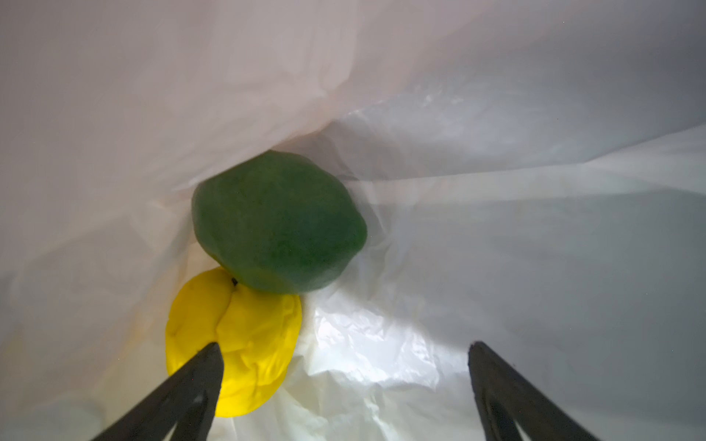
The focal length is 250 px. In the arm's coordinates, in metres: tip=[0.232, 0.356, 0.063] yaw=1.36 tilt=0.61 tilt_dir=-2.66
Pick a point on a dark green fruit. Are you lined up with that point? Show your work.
Dark green fruit: at (280, 227)
Where the gripper would land if lowered vertically: (383, 312)
Gap right in the image ~ -0.037 m
Gap up in the image ~ 0.046 m
Image right, in the arm's axes = (cos(yaw), sin(yaw)) = (cos(1.36), sin(1.36)) = (0.209, 0.978)
Image up, in the arm's axes = (-sin(yaw), cos(yaw)) = (-0.978, 0.209)
Move = gap right * image right + gap up * image up = -0.037 * (0.209, 0.978) + 0.046 * (-0.978, 0.209) = (-0.053, -0.027) m
Target = tip + move = (0.232, 0.356) + (-0.053, -0.027) = (0.179, 0.329) m
Distance to move = sqrt((-0.053)**2 + (-0.027)**2) = 0.059 m
Lined up (within 0.02 m)? 0.059 >= 0.02, so no
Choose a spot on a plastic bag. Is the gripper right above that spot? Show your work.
Plastic bag: at (535, 247)
Where the gripper would land if lowered vertically: (383, 312)
Gap right in the image ~ 0.071 m
Gap up in the image ~ 0.038 m
Image right, in the arm's axes = (cos(yaw), sin(yaw)) = (cos(1.36), sin(1.36)) = (0.209, 0.978)
Image up, in the arm's axes = (-sin(yaw), cos(yaw)) = (-0.978, 0.209)
Move = gap right * image right + gap up * image up = 0.071 * (0.209, 0.978) + 0.038 * (-0.978, 0.209) = (-0.022, 0.077) m
Target = tip + move = (0.232, 0.356) + (-0.022, 0.077) = (0.210, 0.433) m
Distance to move = sqrt((-0.022)**2 + 0.077**2) = 0.080 m
Lined up (within 0.02 m)? 0.080 >= 0.02, so no
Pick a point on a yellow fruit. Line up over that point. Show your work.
Yellow fruit: at (236, 316)
Where the gripper would land if lowered vertically: (383, 312)
Gap right in the image ~ -0.062 m
Gap up in the image ~ 0.004 m
Image right, in the arm's axes = (cos(yaw), sin(yaw)) = (cos(1.36), sin(1.36)) = (0.209, 0.978)
Image up, in the arm's axes = (-sin(yaw), cos(yaw)) = (-0.978, 0.209)
Move = gap right * image right + gap up * image up = -0.062 * (0.209, 0.978) + 0.004 * (-0.978, 0.209) = (-0.017, -0.060) m
Target = tip + move = (0.232, 0.356) + (-0.017, -0.060) = (0.215, 0.296) m
Distance to move = sqrt((-0.017)**2 + (-0.060)**2) = 0.062 m
Lined up before moving (within 0.02 m)? 0.062 >= 0.02, so no
